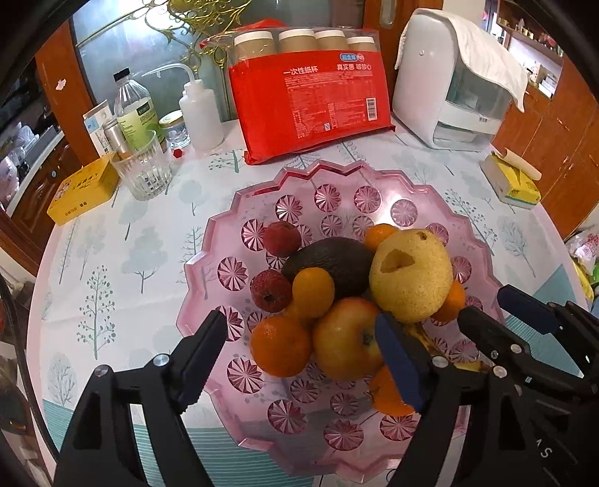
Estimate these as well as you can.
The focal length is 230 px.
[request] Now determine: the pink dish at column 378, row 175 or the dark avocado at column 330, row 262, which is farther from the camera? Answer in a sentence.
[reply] The pink dish is the more distant one.
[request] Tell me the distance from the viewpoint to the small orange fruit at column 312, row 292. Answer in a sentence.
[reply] Its depth is about 0.160 meters.
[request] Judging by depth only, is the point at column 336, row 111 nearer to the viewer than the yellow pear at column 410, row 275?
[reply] no
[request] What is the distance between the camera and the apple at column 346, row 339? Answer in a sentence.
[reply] I'd estimate 0.145 meters.
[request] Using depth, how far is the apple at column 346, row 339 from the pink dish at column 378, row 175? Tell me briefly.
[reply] About 0.169 meters.
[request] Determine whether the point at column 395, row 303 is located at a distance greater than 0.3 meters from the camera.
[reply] no
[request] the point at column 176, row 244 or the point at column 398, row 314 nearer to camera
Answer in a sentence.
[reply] The point at column 398, row 314 sits closer.
